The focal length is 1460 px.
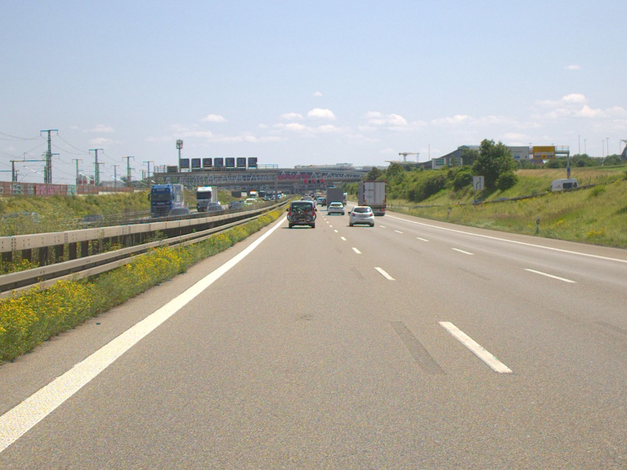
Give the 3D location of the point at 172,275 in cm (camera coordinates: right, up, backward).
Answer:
(-272, -78, -2843)

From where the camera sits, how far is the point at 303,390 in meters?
11.9

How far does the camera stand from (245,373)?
13.3m

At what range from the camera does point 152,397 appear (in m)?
11.6

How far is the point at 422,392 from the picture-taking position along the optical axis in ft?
39.5

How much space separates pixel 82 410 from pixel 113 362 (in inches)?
128

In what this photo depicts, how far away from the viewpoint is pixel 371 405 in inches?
438

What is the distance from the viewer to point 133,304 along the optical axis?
72.6 feet

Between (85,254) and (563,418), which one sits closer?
(563,418)

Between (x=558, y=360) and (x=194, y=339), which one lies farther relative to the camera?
(x=194, y=339)

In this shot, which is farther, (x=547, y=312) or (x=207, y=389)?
(x=547, y=312)

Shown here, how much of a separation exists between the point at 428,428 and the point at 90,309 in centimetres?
900

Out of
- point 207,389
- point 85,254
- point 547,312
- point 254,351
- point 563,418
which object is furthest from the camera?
point 85,254

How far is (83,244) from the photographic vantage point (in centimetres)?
2407

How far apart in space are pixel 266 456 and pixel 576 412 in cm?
295

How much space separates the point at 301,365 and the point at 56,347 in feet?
10.0

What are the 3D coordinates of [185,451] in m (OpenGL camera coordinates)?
(-0.79, -1.33, -9.06)

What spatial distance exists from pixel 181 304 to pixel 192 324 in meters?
3.71

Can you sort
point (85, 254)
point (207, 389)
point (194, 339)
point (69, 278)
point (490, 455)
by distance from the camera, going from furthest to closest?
point (85, 254) > point (69, 278) > point (194, 339) > point (207, 389) > point (490, 455)

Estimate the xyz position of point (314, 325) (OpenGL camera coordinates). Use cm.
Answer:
(1, -114, -1853)

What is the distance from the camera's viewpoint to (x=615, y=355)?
14.9 m

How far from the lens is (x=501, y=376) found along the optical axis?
13129mm

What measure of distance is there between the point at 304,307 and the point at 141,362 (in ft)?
25.5
